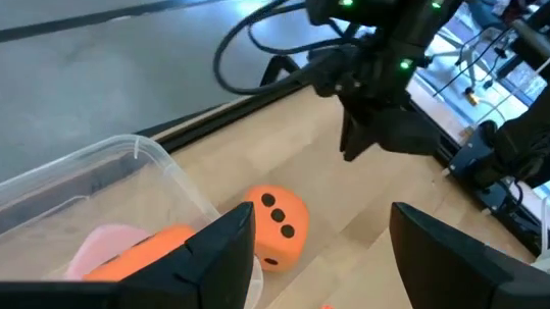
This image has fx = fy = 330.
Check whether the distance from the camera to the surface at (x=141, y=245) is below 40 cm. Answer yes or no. Yes
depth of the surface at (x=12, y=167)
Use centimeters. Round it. About 118 cm
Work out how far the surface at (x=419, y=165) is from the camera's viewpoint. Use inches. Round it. About 25 in
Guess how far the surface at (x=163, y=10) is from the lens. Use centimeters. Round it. About 193 cm
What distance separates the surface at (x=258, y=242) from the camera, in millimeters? About 364 mm
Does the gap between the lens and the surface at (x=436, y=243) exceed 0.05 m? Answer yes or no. Yes
